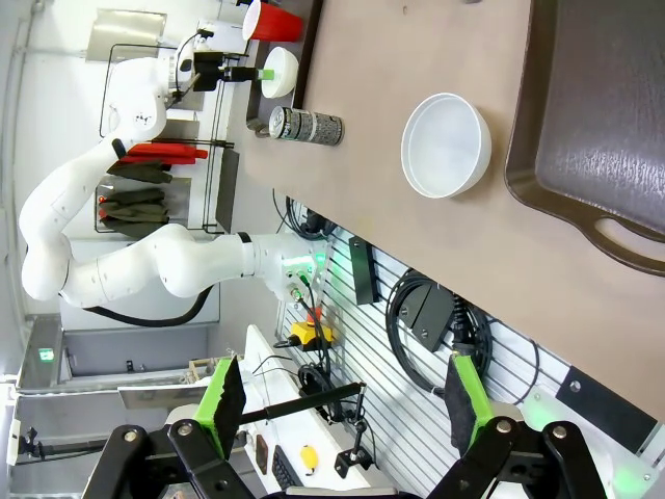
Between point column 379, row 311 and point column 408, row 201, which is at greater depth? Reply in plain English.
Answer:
The farther one is point column 379, row 311.
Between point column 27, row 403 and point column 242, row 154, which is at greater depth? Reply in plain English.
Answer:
The farther one is point column 242, row 154.
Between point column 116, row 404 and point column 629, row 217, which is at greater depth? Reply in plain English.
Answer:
The farther one is point column 116, row 404.
